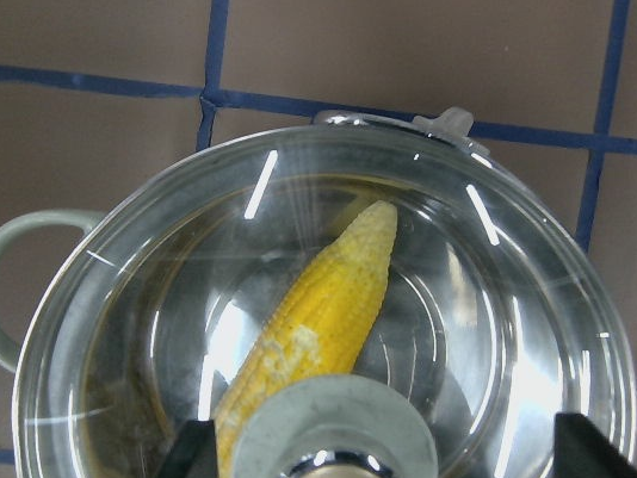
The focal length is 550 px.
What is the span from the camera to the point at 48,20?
0.32 meters

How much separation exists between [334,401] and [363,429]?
1.2 cm

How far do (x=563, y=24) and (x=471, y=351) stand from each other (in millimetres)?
203

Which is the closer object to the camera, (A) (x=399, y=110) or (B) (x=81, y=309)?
(B) (x=81, y=309)

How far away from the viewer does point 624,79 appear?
1.081ft

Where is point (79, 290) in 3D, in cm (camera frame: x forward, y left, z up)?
(21.5, 9.1, -1.9)

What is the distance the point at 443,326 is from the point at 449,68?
0.501 ft

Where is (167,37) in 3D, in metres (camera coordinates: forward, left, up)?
(0.325, 0.088, 0.118)

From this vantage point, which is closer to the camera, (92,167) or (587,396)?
(587,396)

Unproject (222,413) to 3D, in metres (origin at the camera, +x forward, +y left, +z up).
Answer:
(0.271, 0.046, -0.084)

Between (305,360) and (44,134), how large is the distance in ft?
0.69

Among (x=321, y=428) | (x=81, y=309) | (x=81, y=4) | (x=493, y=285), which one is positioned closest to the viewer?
(x=321, y=428)

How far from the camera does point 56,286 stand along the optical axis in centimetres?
21.1

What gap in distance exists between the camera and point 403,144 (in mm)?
208

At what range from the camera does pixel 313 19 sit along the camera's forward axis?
0.32 meters

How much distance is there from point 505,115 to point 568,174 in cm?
5.5

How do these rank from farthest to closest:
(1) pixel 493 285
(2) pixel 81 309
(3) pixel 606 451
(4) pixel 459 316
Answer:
(4) pixel 459 316 → (1) pixel 493 285 → (2) pixel 81 309 → (3) pixel 606 451

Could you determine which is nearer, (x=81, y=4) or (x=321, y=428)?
(x=321, y=428)

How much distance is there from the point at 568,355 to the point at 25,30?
33.6 cm

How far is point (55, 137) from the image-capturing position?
0.33 m

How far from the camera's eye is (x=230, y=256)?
29.3 centimetres

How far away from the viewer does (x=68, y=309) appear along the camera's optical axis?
0.22 meters

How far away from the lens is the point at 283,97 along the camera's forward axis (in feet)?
1.08
